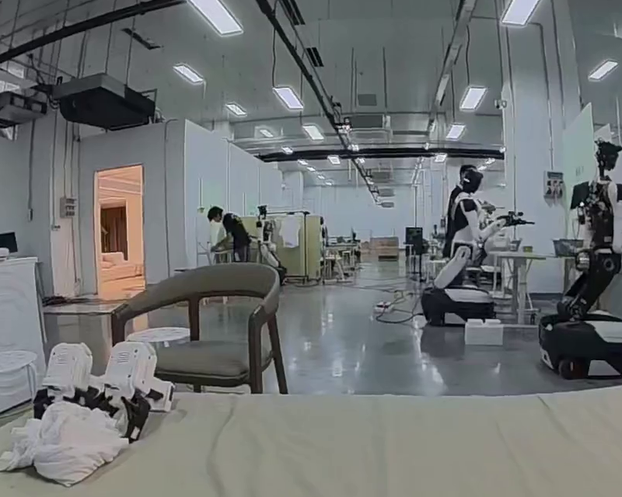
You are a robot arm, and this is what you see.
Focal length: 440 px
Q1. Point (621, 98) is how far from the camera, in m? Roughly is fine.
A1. 6.46 metres

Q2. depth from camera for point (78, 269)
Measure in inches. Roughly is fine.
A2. 287 inches

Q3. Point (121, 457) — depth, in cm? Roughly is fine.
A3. 71 centimetres

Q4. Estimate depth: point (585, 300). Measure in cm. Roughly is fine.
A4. 242 centimetres

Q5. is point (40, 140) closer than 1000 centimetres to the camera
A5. yes

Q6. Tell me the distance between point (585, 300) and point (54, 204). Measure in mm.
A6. 7599 millimetres

